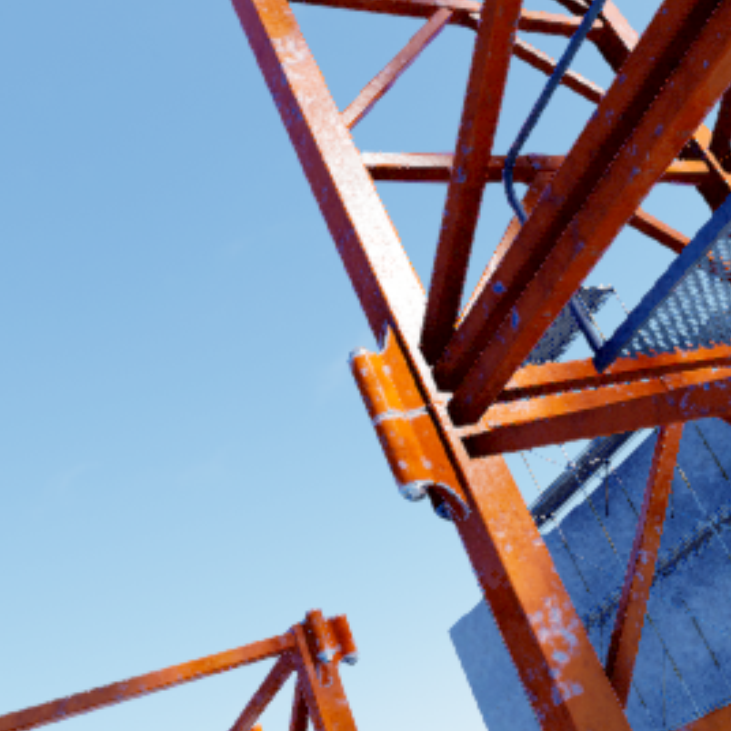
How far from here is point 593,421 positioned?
2.29 m

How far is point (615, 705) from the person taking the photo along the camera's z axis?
2511 millimetres

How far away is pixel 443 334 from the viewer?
119 inches

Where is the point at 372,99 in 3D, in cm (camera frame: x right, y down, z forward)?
(6, -122, 399)

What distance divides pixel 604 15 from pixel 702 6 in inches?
146

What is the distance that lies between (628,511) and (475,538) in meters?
27.1

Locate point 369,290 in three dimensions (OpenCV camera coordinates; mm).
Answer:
(37, -287, 3300)

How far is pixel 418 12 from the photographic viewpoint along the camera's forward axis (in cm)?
467

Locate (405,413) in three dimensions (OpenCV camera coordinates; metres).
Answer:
(0.15, 0.16, 3.00)

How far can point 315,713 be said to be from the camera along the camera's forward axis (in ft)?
16.6

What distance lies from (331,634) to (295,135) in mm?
3032

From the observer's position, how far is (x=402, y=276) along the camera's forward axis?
329 cm

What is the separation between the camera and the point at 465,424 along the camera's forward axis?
2.94 m

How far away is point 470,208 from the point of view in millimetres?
2798

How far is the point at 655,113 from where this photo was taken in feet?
6.45

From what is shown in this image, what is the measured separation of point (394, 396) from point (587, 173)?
1107mm

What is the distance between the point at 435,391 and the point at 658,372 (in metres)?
1.14

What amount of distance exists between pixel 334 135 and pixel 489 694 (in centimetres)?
3727
